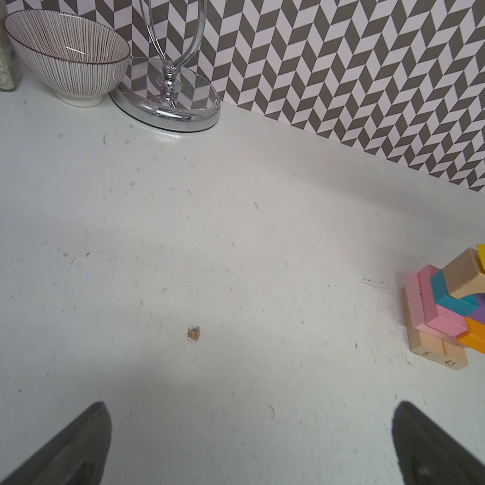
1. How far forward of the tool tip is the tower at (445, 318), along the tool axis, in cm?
13.5 cm forward.
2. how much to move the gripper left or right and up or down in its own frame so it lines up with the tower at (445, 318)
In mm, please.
The gripper should go 177 mm right and 71 mm down.
